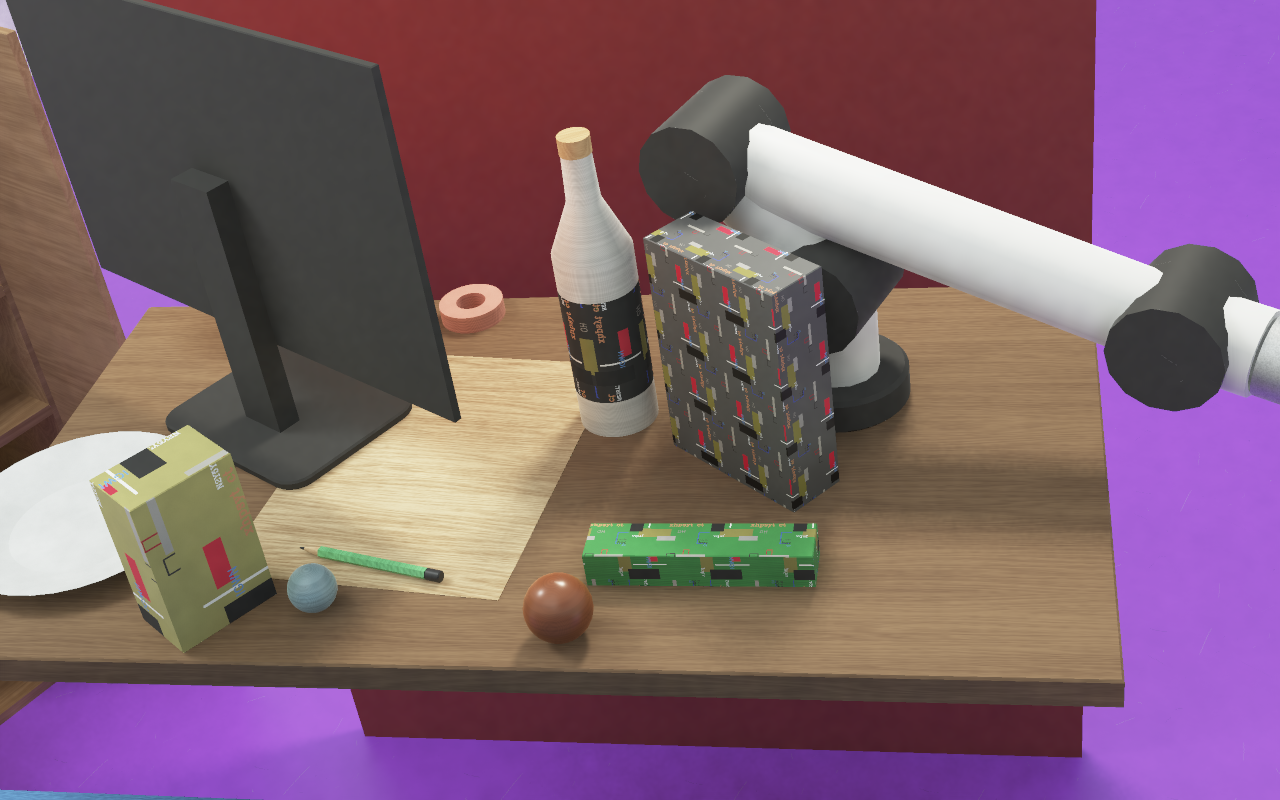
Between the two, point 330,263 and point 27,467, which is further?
point 27,467

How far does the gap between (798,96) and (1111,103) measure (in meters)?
2.331

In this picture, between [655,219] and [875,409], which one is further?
[655,219]

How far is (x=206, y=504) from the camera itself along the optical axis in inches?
56.96

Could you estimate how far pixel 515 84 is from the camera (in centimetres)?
197.0

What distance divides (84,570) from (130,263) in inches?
14.71

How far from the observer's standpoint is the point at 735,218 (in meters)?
1.565

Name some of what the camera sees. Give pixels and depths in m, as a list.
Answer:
- pencil (377, 563): 1.536 m
- ball (558, 608): 1.398 m

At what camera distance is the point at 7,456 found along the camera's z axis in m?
2.922

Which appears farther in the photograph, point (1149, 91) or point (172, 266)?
point (1149, 91)

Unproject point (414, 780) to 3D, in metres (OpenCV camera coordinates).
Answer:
(-0.333, 0.562, 2.576)

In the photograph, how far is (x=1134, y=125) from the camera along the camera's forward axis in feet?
12.910

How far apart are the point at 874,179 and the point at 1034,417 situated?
0.276 m

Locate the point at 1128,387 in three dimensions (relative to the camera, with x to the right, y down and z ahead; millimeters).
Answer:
(410, -10, 1463)

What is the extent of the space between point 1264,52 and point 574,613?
10.830 feet

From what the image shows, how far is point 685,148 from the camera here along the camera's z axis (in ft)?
5.009

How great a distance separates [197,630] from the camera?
148.7 cm

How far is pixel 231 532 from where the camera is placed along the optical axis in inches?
58.08
